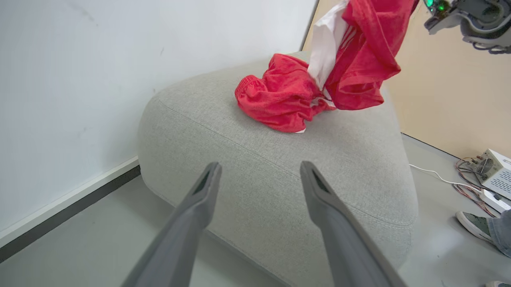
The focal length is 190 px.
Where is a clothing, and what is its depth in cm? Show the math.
Pixel: (287, 92)
Endpoints: (252, 118), (311, 77)
Size in the image = sqrt((311 - 252)**2 + (118 - 77)**2) = 72 px
Physical size ~ 11.6 cm
Depth = focal length * physical size / size in the image = 190 * 11.6 / 72 = 30.6 cm
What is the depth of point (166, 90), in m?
0.393
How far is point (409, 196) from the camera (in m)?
0.313
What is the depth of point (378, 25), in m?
0.239
